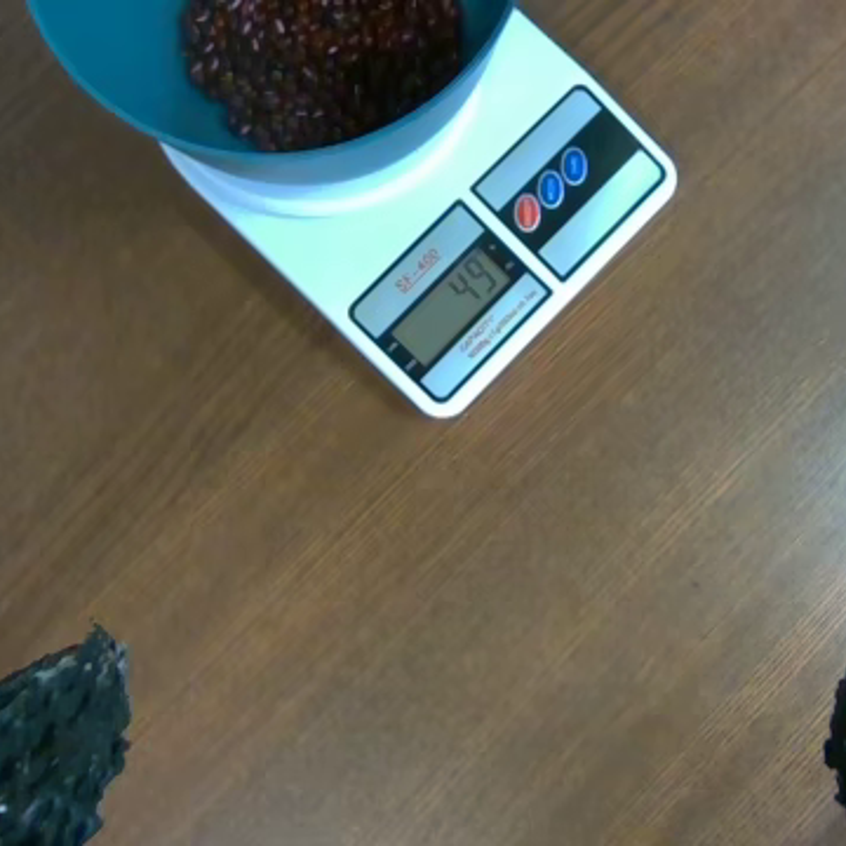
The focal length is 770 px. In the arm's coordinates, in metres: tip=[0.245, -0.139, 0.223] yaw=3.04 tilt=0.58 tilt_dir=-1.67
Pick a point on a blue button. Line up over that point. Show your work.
Blue button: pixel (576, 165)
Going straight down, the gripper lands at: (491, 571)
Offset right in the image: about 0.035 m
Offset up in the image: about 0.171 m
Image right, in the arm's axes = (cos(yaw), sin(yaw)) = (cos(3.04), sin(3.04)) = (-0.995, 0.101)
Image up, in the arm's axes = (-sin(yaw), cos(yaw)) = (-0.101, -0.995)
Move = offset right * image right + offset up * image up = 0.035 * (-0.995, 0.101) + 0.171 * (-0.101, -0.995) = (-0.052, -0.167) m
Target = tip + move = (0.245, -0.139) + (-0.052, -0.167) = (0.193, -0.306) m
Length of the move = sqrt((-0.052)^2 + (-0.167)^2) = 0.175 m
Lined up to begin with (within 0.02 m)? 0.175 >= 0.02, so no
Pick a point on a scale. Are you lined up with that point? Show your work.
Scale: pixel (440, 250)
Going straight down, the gripper lands at: (491, 571)
Offset right in the image: about -0.023 m
Offset up in the image: about 0.133 m
Image right, in the arm's axes = (cos(yaw), sin(yaw)) = (cos(3.04), sin(3.04)) = (-0.995, 0.101)
Image up, in the arm's axes = (-sin(yaw), cos(yaw)) = (-0.101, -0.995)
Move = offset right * image right + offset up * image up = -0.023 * (-0.995, 0.101) + 0.133 * (-0.101, -0.995) = (0.009, -0.135) m
Target = tip + move = (0.245, -0.139) + (0.009, -0.135) = (0.254, -0.274) m
Length of the move = sqrt(0.009^2 + (-0.135)^2) = 0.135 m
Lined up (within 0.02 m)? 0.135 >= 0.02, so no
